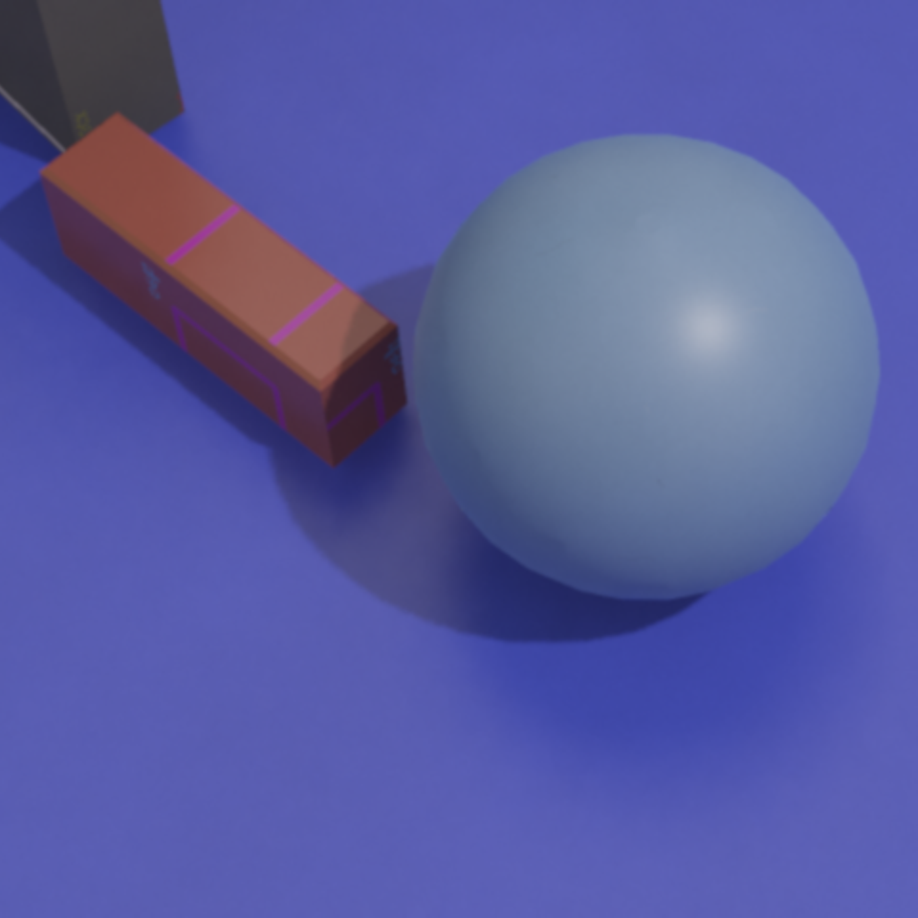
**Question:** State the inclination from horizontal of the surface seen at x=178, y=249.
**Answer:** 0 deg

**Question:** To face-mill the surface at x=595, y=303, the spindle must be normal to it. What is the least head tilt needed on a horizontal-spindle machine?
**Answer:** 67 deg

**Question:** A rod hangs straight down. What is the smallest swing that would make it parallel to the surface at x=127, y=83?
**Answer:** 0 deg

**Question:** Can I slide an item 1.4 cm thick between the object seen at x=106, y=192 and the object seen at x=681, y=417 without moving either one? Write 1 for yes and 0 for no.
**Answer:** 0

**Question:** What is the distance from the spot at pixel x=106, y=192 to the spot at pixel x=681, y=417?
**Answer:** 9.6 cm

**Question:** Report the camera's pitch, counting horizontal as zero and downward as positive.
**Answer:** 57 deg

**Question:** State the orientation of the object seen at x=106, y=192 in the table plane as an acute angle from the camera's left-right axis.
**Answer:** 44 deg

